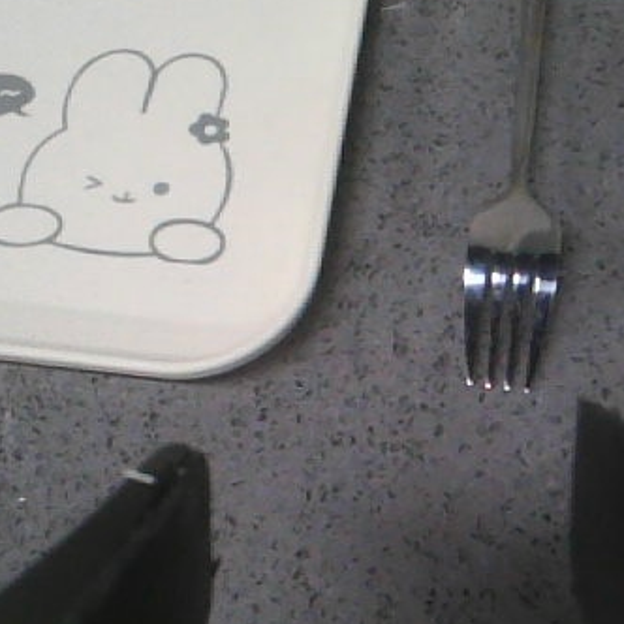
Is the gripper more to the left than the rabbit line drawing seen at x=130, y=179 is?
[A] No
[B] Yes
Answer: A
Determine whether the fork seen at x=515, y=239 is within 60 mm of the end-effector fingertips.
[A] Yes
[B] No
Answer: B
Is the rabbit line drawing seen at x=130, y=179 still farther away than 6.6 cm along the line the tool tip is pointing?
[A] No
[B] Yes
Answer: B
